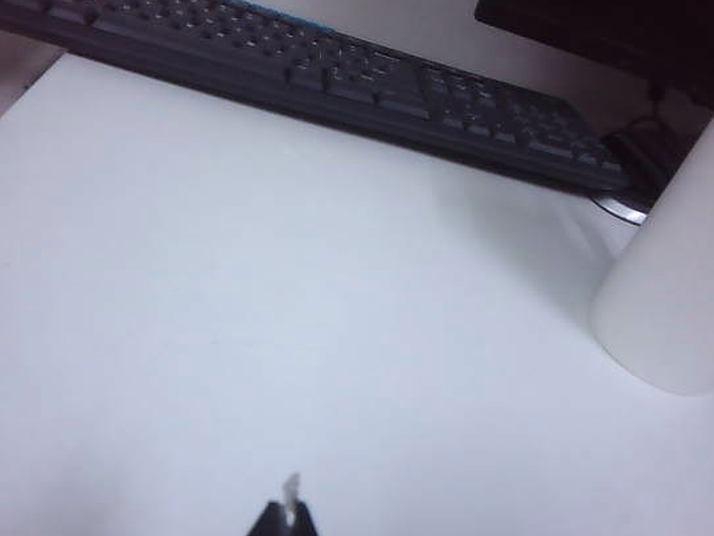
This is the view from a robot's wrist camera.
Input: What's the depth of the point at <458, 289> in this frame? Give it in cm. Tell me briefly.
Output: Looking through the camera, the point at <458, 289> is about 29.9 cm away.
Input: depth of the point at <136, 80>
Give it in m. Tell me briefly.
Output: The z-distance from the camera to the point at <136, 80> is 0.355 m.
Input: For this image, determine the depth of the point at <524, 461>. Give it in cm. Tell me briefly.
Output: From the lens, the point at <524, 461> is about 22.5 cm away.
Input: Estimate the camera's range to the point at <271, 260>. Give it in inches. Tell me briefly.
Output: Looking through the camera, the point at <271, 260> is about 10.6 in away.
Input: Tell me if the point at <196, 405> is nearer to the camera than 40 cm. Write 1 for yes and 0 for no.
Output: 1
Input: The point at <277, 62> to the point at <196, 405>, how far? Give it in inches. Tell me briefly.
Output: The distance from the point at <277, 62> to the point at <196, 405> is 10.0 in.
